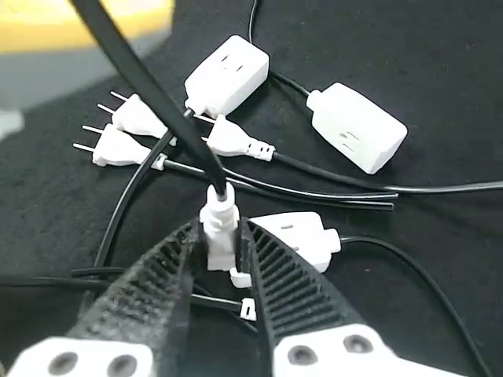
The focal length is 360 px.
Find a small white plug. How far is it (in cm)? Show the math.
Location: (228, 140)
Edge pixels: (212, 130), (259, 159)
Apparent size = √((259 - 212)² + (159 - 130)²) = 55 px
Actual size ≈ 3.1 cm
Distance = focal length × actual size / apparent size = 360 × 3.1 / 55 = 20.3 cm
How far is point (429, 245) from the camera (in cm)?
18.6
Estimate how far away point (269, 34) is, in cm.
24.6
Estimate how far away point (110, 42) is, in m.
0.069
